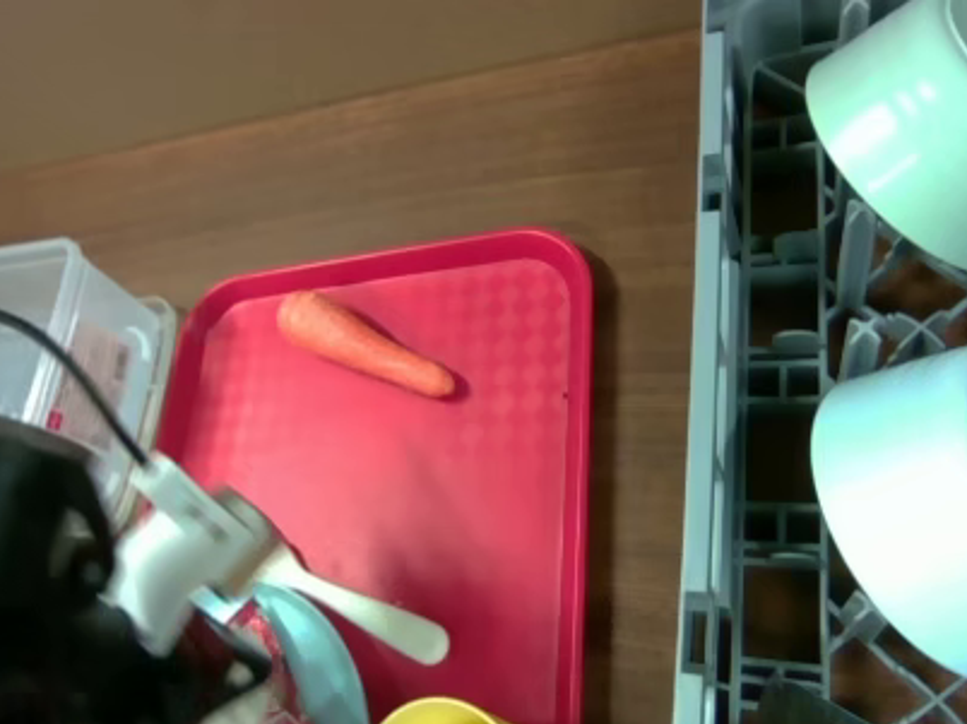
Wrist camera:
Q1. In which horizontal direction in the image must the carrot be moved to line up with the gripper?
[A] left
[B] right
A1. [B] right

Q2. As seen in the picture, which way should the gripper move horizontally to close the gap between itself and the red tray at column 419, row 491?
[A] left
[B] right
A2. [B] right

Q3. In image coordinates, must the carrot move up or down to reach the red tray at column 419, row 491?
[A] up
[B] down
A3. [B] down

